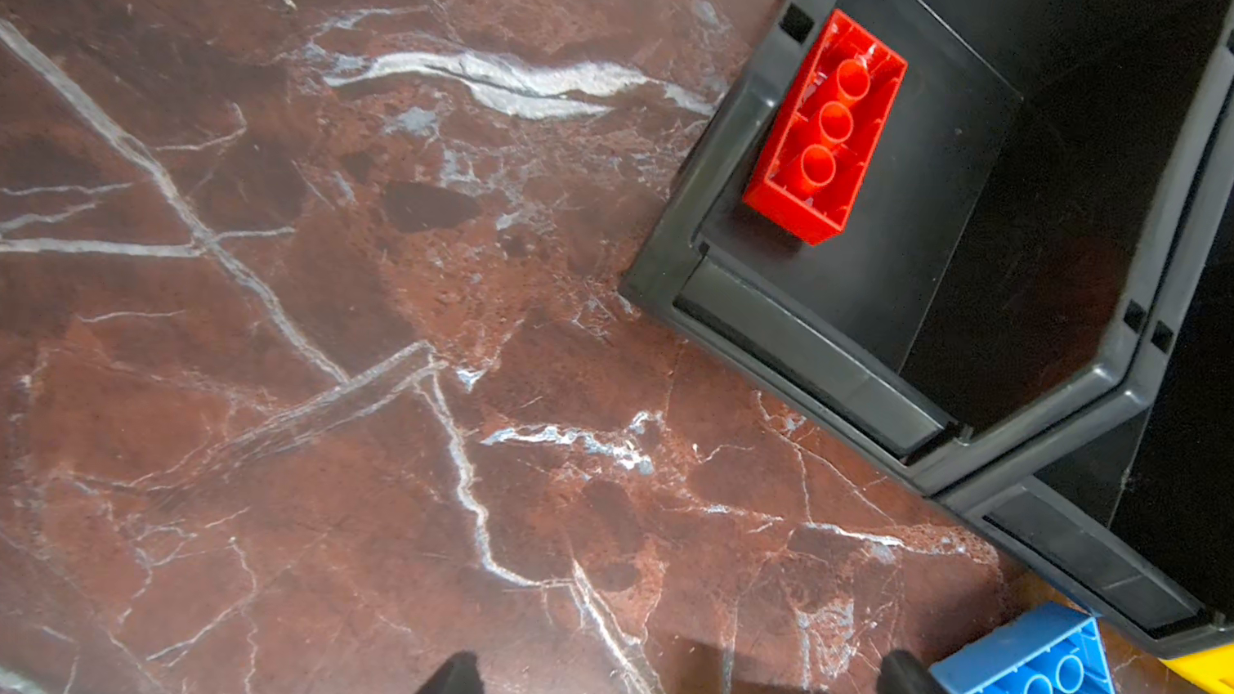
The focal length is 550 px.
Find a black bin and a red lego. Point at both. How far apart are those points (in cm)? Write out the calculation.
Black bin: at (1214, 512), depth: about 20.4 cm
Red lego: at (816, 155), depth: about 18.4 cm
Gap in the image plane: about 19.3 cm
Depth gap = 20.4 - 18.4 = 2.0 cm
Total distance = sqrt(gap in the image plane^2 + depth gap^2) = sqrt(19.3^2 + 2.0^2) = 19.4 cm
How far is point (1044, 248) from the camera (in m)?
0.18
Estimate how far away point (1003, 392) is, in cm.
16.3
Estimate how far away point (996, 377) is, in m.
0.17
